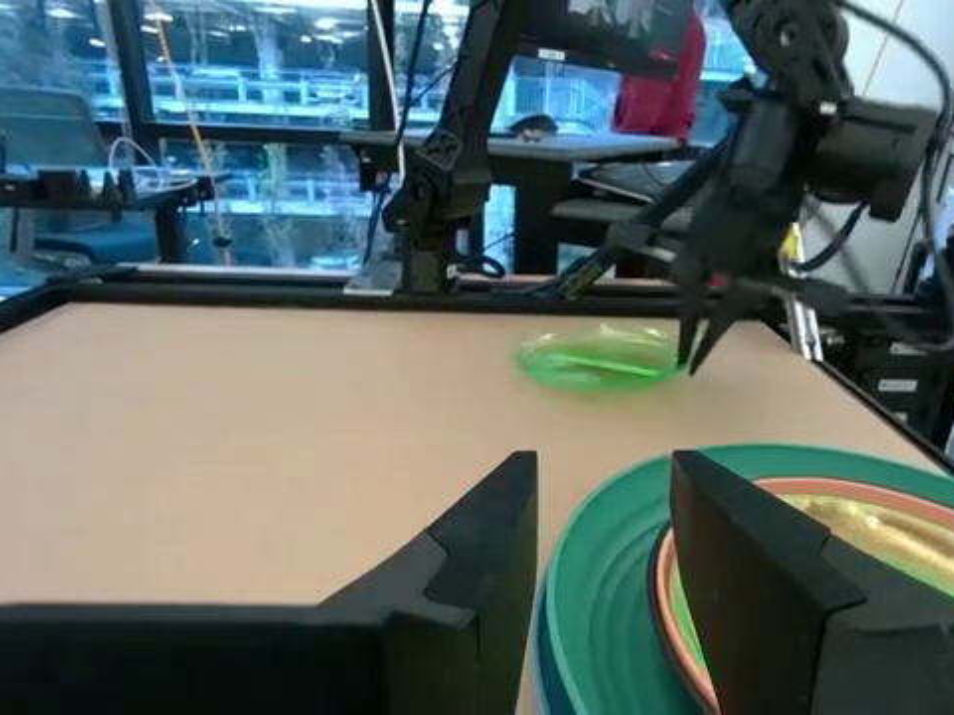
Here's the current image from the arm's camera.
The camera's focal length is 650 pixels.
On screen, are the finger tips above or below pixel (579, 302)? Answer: Below.
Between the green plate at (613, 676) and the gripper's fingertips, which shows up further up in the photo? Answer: The gripper's fingertips.
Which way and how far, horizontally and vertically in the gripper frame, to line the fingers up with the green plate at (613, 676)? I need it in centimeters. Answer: Right: 1.4 cm, then down: 12.5 cm.
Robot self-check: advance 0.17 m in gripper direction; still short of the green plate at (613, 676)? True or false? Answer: False.
